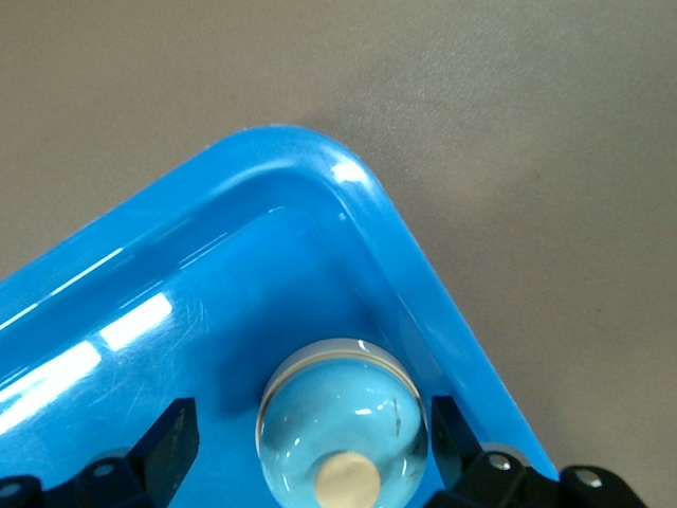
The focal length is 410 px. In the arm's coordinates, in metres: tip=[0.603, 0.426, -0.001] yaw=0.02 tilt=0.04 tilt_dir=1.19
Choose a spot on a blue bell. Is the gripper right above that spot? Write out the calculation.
Blue bell: pixel (344, 418)
Where the gripper would land: (314, 404)
Error right in the picture ≈ 0.011 m
Error up in the picture ≈ 0.012 m (measured parallel to the ground, though from here the point appears below the landing spot)
Picture right, in the arm's axes = (cos(yaw), sin(yaw)) = (cos(0.02), sin(0.02)) = (1.000, 0.020)
Picture up, in the arm's axes = (-sin(yaw), cos(yaw)) = (-0.020, 1.000)
Move = error right * picture right + error up * picture up = 0.011 * (1.000, 0.020) + 0.012 * (-0.020, 1.000) = (0.011, 0.012) m
Target = tip + move = (0.603, 0.426) + (0.011, 0.012) = (0.614, 0.438) m
Length of the move = sqrt(0.011^2 + 0.012^2) = 0.016 m
Lined up (within 0.02 m)? 0.016 < 0.02, so yes
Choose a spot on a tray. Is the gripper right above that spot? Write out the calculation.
Tray: pixel (444, 307)
Where the gripper would land: (314, 404)
Error right in the picture ≈ 0.044 m
Error up in the picture ≈ 0.045 m
Picture right, in the arm's axes = (cos(yaw), sin(yaw)) = (cos(0.02), sin(0.02)) = (1.000, 0.020)
Picture up, in the arm's axes = (-sin(yaw), cos(yaw)) = (-0.020, 1.000)
Move = error right * picture right + error up * picture up = 0.044 * (1.000, 0.020) + 0.045 * (-0.020, 1.000) = (0.043, 0.046) m
Target = tip + move = (0.603, 0.426) + (0.043, 0.046) = (0.646, 0.472) m
Length of the move = sqrt(0.043^2 + 0.046^2) = 0.063 m
Lined up (within 0.02 m)? 0.063 >= 0.02, so no
